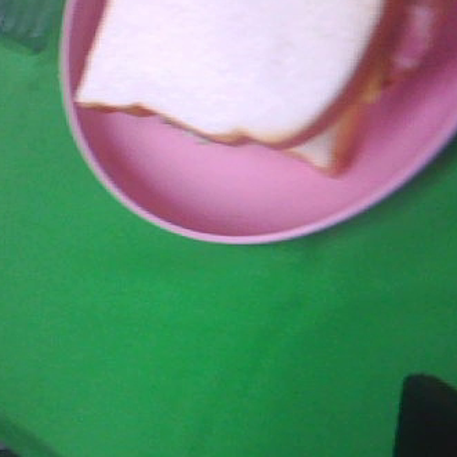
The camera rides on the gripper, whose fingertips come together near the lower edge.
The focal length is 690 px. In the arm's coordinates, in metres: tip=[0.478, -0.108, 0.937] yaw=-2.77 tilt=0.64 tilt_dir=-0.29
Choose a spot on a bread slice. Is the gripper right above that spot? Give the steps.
Bread slice: at (239, 44)
Spot straight below the gripper: (407, 334)
Error right in the picture ≈ -0.055 m
Error up in the picture ≈ 0.117 m
Picture right, in the arm's axes = (cos(yaw), sin(yaw)) = (cos(-2.77), sin(-2.77)) = (-0.932, -0.363)
Picture up, in the arm's axes = (-sin(yaw), cos(yaw)) = (0.363, -0.932)
Move = error right * picture right + error up * picture up = -0.055 * (-0.932, -0.363) + 0.117 * (0.363, -0.932) = (0.094, -0.089) m
Target = tip + move = (0.478, -0.108) + (0.094, -0.089) = (0.572, -0.197) m
Length of the move = sqrt(0.094^2 + (-0.089)^2) = 0.129 m
Lined up (within 0.02 m)? 0.129 >= 0.02, so no
